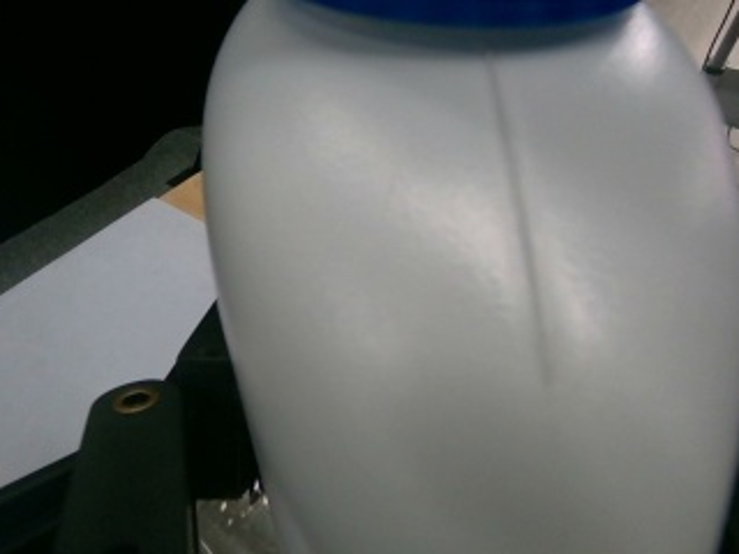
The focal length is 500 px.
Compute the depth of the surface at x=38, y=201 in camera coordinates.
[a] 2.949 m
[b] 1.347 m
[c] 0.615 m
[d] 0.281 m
[b] 1.347 m
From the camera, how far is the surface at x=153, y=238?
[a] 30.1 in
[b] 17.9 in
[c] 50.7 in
[b] 17.9 in
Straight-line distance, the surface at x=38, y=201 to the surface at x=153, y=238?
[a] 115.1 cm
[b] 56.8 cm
[a] 115.1 cm
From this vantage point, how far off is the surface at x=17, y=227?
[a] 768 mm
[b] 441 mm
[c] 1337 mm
[c] 1337 mm
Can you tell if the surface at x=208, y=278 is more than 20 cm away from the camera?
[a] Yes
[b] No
[a] Yes
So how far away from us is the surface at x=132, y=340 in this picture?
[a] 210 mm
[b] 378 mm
[b] 378 mm
